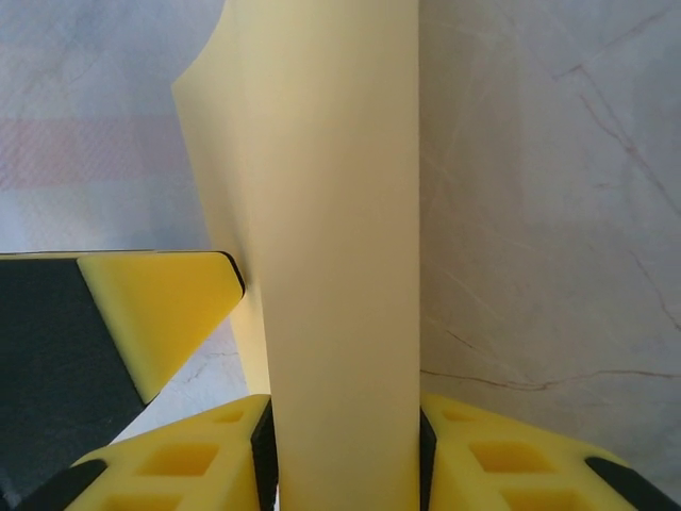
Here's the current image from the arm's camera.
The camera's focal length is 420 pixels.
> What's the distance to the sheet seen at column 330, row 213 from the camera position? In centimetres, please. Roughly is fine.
6
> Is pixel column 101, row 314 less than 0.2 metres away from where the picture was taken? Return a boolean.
True
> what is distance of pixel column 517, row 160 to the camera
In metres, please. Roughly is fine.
0.08
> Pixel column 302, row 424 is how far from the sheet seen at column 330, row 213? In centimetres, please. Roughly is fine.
4
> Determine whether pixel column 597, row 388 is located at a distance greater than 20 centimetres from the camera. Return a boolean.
False
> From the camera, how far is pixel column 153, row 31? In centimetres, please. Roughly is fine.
14
